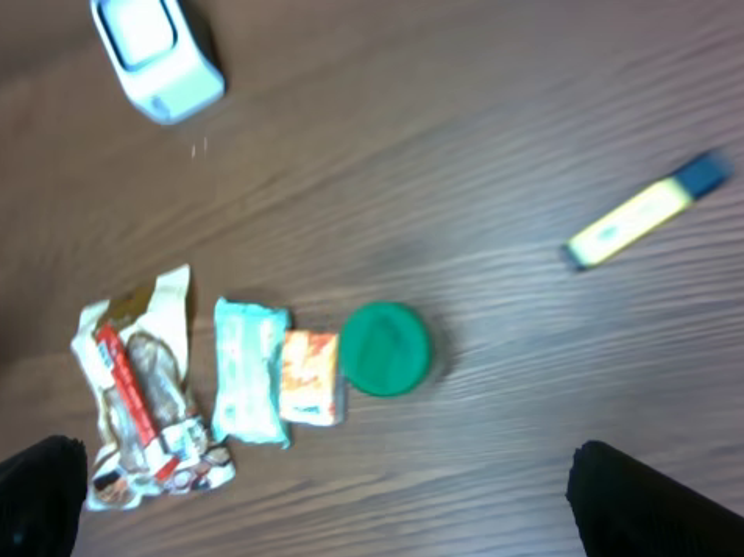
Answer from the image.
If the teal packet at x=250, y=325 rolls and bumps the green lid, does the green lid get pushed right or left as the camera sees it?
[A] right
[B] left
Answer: A
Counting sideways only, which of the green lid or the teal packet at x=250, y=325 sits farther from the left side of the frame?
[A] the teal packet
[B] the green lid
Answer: B
